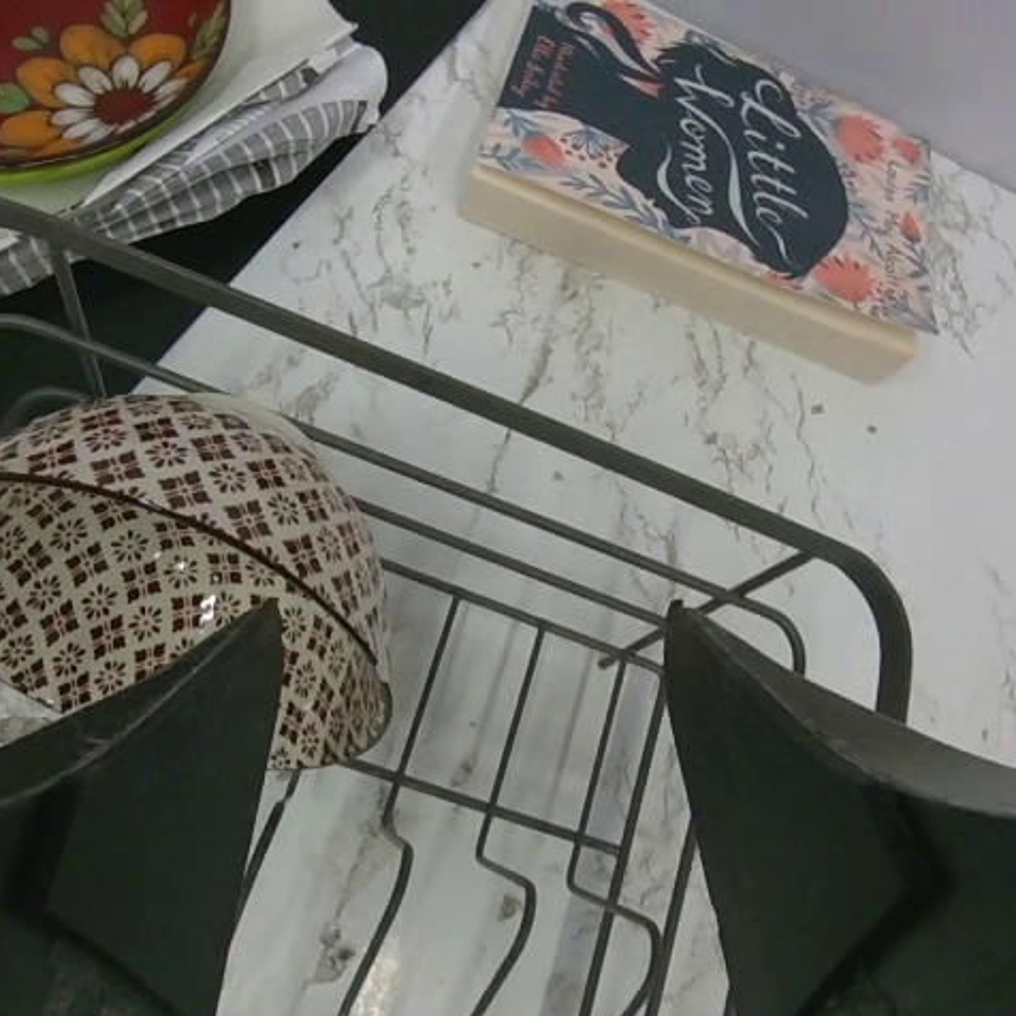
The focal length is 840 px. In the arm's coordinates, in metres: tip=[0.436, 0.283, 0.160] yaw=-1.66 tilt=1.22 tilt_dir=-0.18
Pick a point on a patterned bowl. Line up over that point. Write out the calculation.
Patterned bowl: pixel (82, 549)
Where the gripper would land: (375, 714)
Gap right in the image ≈ -0.088 m
Gap up in the image ≈ 0.037 m
Image right, in the arm's axes = (cos(yaw), sin(yaw)) = (cos(-1.66), sin(-1.66)) = (-0.089, -0.996)
Image up, in the arm's axes = (-sin(yaw), cos(yaw)) = (0.996, -0.089)
Move = gap right * image right + gap up * image up = -0.088 * (-0.089, -0.996) + 0.037 * (0.996, -0.089) = (0.045, 0.084) m
New position = tip + move = (0.436, 0.283) + (0.045, 0.084) = (0.481, 0.367) m
Distance to move = sqrt(0.045^2 + 0.084^2) = 0.095 m
Lined up already (within 0.02 m)? 0.095 >= 0.02, so no
